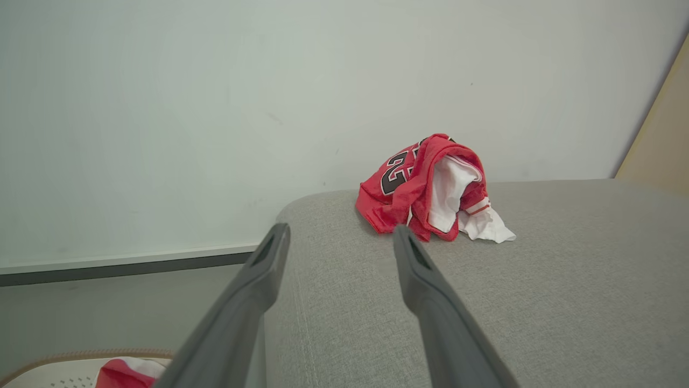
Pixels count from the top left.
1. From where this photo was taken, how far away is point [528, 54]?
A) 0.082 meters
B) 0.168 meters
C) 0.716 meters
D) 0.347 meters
C) 0.716 meters
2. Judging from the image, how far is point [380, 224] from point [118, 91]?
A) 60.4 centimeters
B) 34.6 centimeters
A) 60.4 centimeters
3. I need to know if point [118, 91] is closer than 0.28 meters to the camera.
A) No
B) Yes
A) No
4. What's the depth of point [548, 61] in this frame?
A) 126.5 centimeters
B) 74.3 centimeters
B) 74.3 centimeters
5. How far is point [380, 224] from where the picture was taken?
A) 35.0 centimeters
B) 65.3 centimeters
A) 35.0 centimeters
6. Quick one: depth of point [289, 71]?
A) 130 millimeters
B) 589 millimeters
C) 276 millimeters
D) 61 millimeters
B) 589 millimeters
